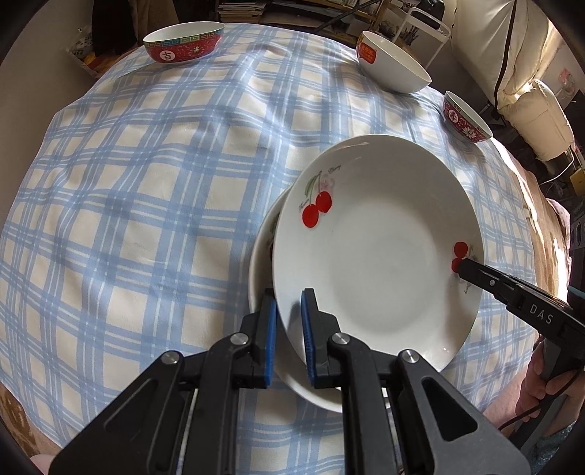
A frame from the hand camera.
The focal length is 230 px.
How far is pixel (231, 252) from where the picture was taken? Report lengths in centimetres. 15.2 centimetres.
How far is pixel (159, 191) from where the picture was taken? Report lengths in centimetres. 14.9 centimetres.
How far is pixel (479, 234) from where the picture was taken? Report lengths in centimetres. 15.0 centimetres.
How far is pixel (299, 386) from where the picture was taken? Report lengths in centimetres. 10.7 centimetres.
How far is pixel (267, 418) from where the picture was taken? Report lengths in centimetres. 11.6 centimetres.
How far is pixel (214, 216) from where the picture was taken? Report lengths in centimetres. 15.6 centimetres.
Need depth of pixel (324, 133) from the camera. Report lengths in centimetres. 19.8 centimetres.
